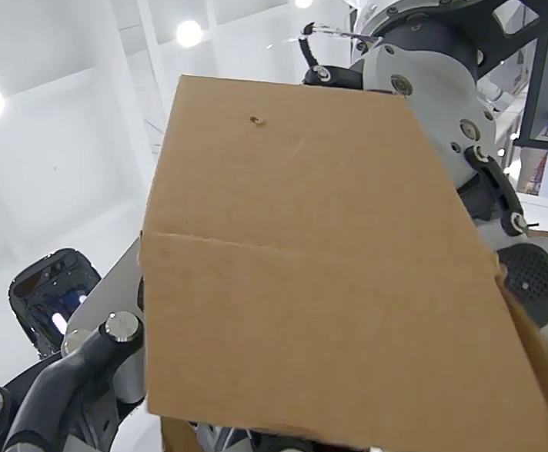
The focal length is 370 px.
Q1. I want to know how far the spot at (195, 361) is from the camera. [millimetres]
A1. 60 millimetres

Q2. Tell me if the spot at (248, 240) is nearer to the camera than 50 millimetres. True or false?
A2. False

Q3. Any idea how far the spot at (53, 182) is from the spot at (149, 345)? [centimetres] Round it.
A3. 426 centimetres

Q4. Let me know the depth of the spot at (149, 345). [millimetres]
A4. 59 millimetres

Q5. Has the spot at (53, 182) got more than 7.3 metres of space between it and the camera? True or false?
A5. False

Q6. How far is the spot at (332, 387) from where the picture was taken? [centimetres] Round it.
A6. 6 centimetres

